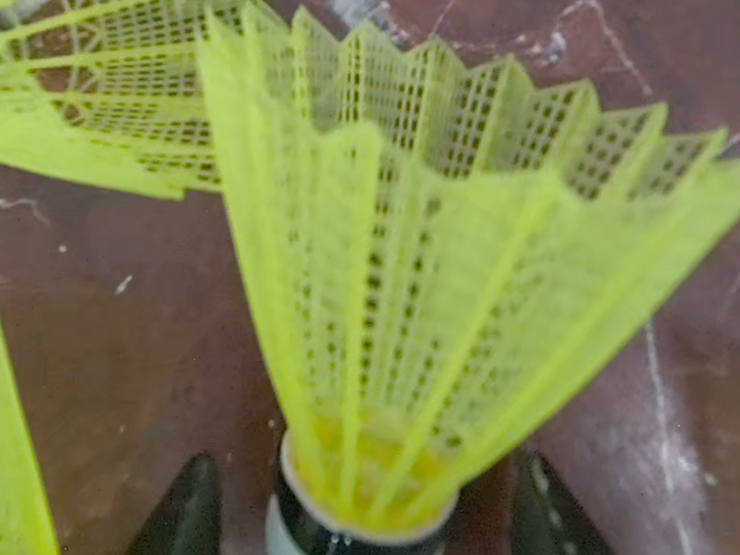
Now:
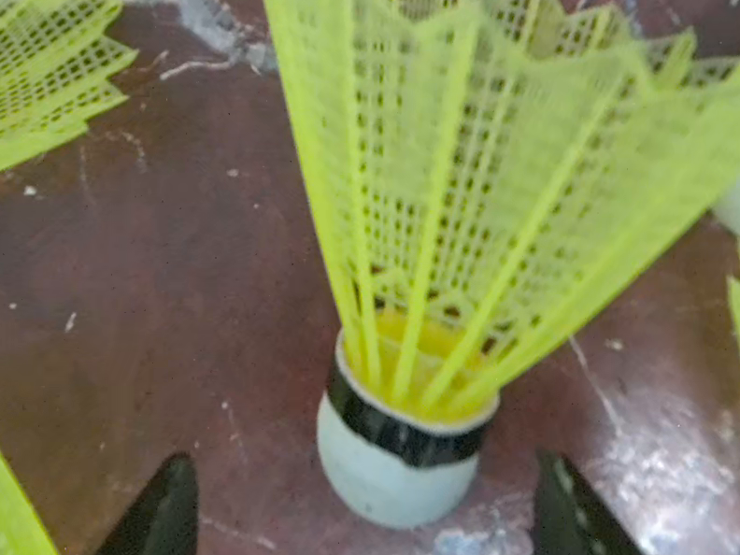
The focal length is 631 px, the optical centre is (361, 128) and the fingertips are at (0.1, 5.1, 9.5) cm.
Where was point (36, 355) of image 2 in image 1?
[74, 309]
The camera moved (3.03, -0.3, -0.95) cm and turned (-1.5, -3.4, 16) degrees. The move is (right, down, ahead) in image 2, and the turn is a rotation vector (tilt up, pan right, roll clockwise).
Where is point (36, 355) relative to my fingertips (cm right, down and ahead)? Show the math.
Same point in image 1: (74, 309)
Lens distortion: small
With the camera's turn undone = (74, 309) rotated by (1.5, 3.4, -16) degrees = (176, 352)
Disparity in x = 176 - 36 = 140 px
Pixels from centre = 176 - 361 = -185 px
Depth = (focal length * move right - pixels from centre * move ahead) / disparity = (631 * 3.03 - (-185) * (-0.95)) / 140 = (1911.93 - 175.75) / 140 = 1736.18 / 140 = 12.4 cm
Right of the camera ≈ -6.4 cm
Down from the camera ≈ 4.2 cm
From the fingertips = (right, down, depth) - fingertips = (-6.4, 4.2, 12.4) - (0.1, 5.1, 9.5) = (-6.5, -0.9, 2.9) cm
Between the fingers? no
